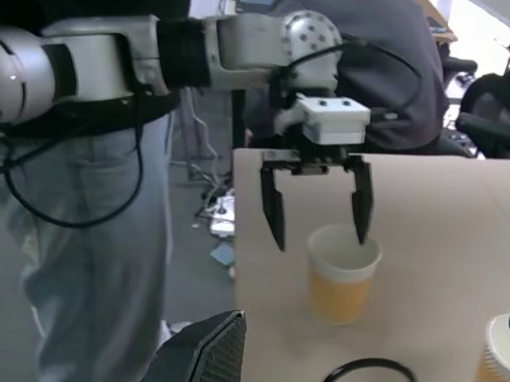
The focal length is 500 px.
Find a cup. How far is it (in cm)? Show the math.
Position in the image: (347, 287)
Opposite edges: (310, 275), (372, 275)
Size in the image = 372 - 310 = 62 px
Real size ≈ 6.0 cm
Depth = focal length * real size / size in the image = 500 * 6.0 / 62 = 48.4 cm
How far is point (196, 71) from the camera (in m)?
0.425
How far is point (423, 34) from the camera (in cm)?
107.3
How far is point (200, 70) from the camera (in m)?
0.425
